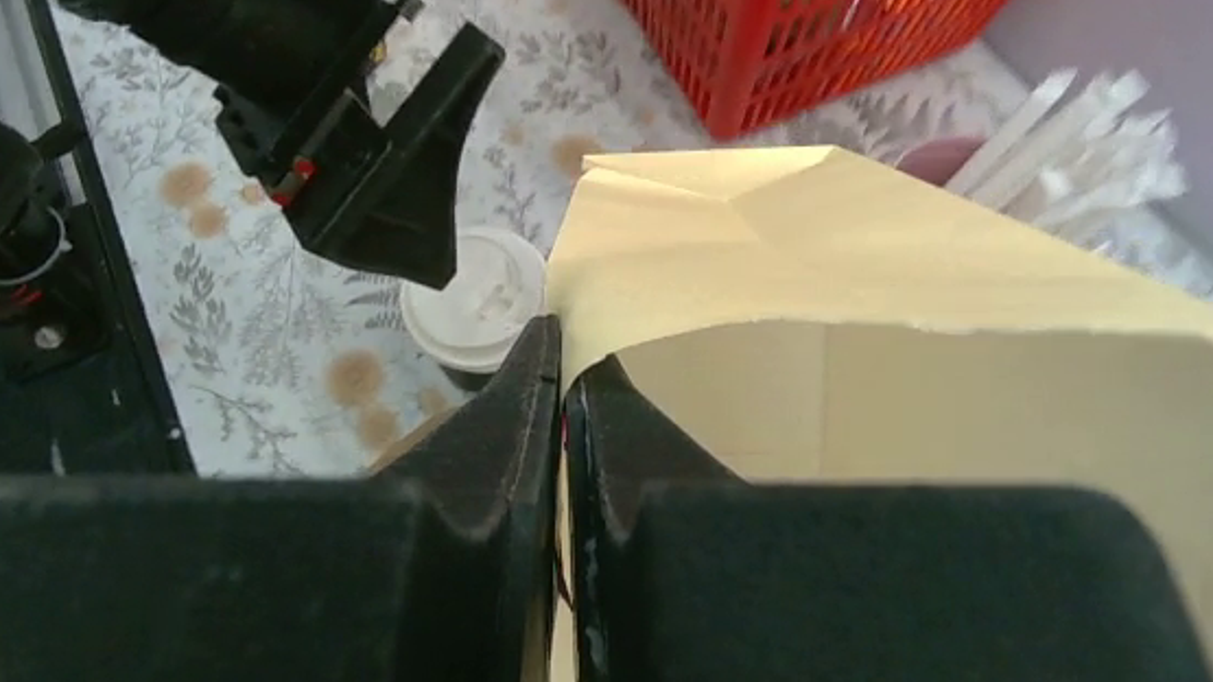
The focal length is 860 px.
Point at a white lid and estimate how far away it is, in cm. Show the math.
Pixel: (470, 322)
Edges: (425, 350), (530, 245)
Apparent size = √((530 − 425)² + (350 − 245)²) = 148 px
Physical size ≈ 8.5 cm
Distance = focal length × physical size ÷ apparent size = 860 × 8.5 ÷ 148 = 49.4 cm
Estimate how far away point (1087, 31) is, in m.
0.672
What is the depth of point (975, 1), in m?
0.645
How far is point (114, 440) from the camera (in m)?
0.565
